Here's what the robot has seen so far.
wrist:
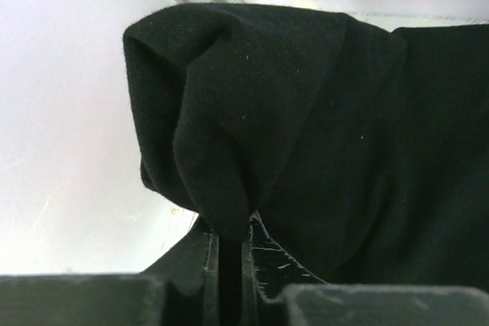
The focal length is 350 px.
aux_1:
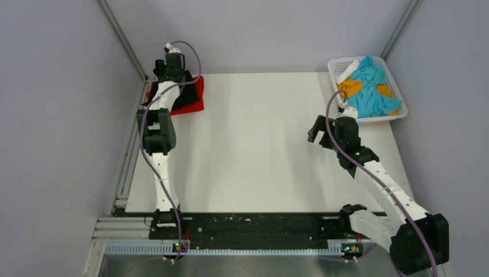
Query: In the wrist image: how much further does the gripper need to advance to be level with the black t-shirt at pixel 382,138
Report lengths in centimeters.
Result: 3.7 cm
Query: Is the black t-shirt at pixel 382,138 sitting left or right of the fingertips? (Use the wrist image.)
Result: Right
